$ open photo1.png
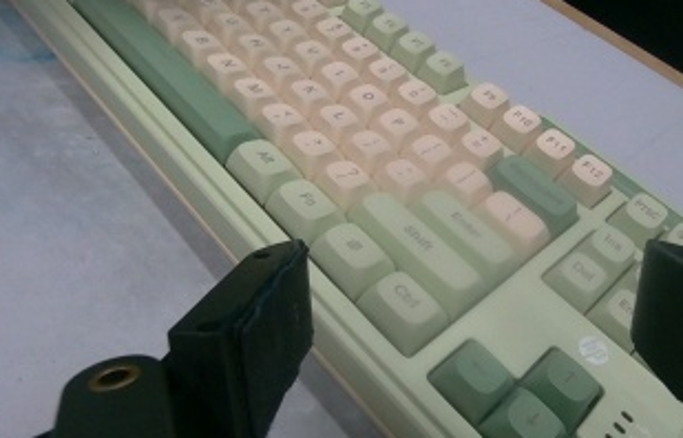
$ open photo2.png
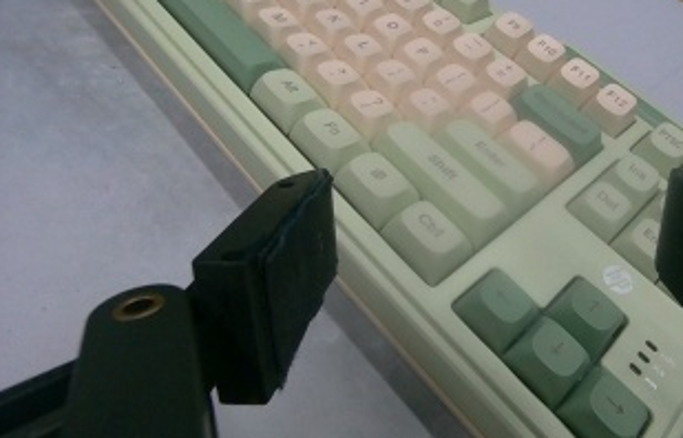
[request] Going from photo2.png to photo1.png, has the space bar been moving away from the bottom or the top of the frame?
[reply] the top
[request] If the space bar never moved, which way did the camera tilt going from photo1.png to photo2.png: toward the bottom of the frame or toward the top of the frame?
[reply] toward the bottom of the frame
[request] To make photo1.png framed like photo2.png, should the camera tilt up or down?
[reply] down
